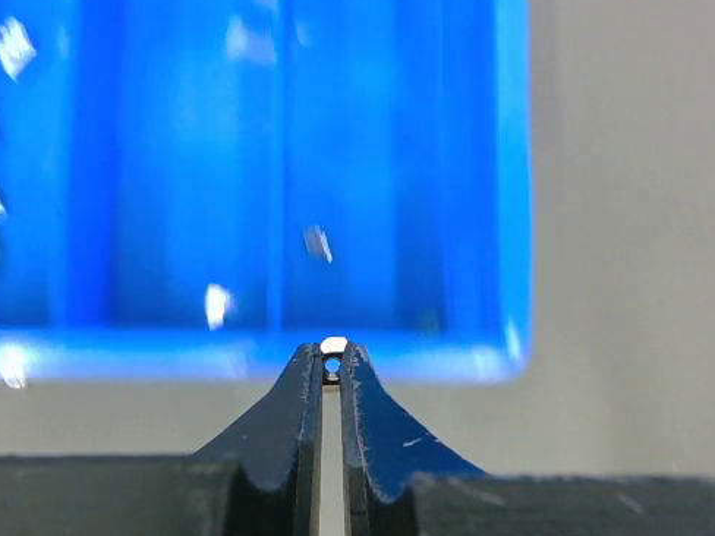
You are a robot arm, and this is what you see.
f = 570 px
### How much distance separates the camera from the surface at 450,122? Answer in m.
0.283

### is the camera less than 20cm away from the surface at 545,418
no

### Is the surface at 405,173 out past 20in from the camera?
no

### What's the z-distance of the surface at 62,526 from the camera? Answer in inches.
1.2

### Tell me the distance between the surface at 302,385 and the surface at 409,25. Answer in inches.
9.5

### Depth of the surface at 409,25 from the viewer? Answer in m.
0.299

